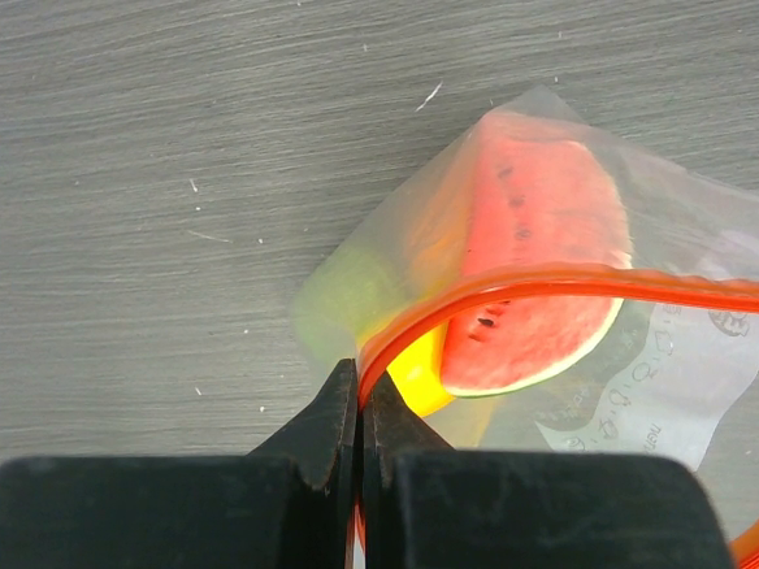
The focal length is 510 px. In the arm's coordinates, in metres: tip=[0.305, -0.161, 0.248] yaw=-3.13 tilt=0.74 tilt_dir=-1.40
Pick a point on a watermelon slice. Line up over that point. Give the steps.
Watermelon slice: pixel (497, 350)
Spot straight below the gripper: (407, 288)
Offset right in the image ≈ 0.050 m
Offset up in the image ≈ -0.013 m
Image right, in the arm's axes = (cos(yaw), sin(yaw)) = (cos(-3.13), sin(-3.13)) = (-1.000, -0.012)
Image up, in the arm's axes = (-sin(yaw), cos(yaw)) = (0.012, -1.000)
Move = offset right · image right + offset up · image up = 0.050 · (-1.000, -0.012) + (-0.013) · (0.012, -1.000) = (-0.050, 0.012) m
Goal = tip + move = (0.305, -0.161) + (-0.050, 0.012) = (0.255, -0.149) m
Length of the move = √((-0.050)² + 0.012²) = 0.051 m
Lined up before moving (within 0.02 m)? 0.051 ≥ 0.02, so no
